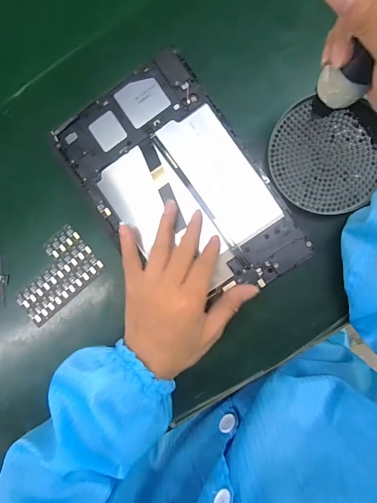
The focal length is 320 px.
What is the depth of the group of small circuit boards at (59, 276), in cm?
33.5
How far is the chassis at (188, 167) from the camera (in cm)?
30.3
